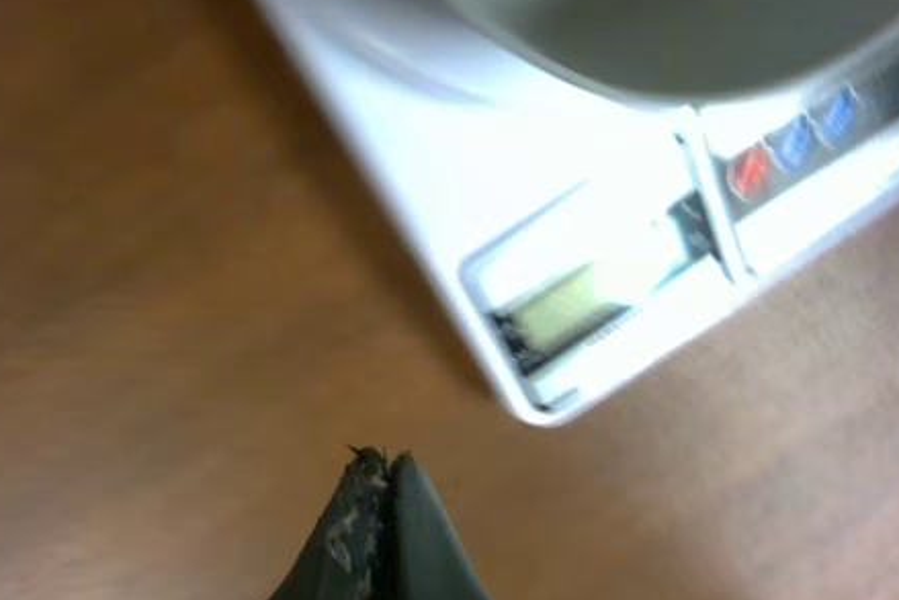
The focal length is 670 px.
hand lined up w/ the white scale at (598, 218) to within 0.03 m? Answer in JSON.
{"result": false}
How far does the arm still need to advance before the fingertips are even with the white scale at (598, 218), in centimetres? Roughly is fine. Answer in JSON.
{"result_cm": 9}
